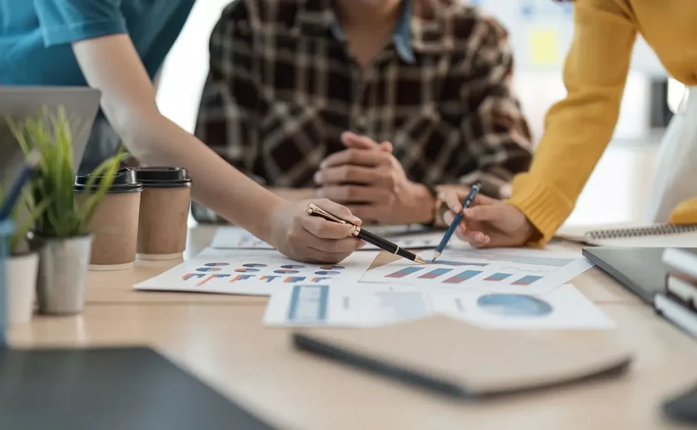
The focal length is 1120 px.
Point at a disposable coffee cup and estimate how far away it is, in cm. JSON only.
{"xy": [114, 221], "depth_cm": 106.1}
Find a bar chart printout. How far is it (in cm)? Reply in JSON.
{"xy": [487, 270], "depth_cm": 107.2}
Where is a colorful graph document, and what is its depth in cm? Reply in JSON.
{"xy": [431, 304], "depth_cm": 93.6}
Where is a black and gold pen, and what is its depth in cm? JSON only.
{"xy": [365, 235], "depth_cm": 110.8}
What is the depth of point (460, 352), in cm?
78.2
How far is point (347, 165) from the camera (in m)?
1.447
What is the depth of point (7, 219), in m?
0.849
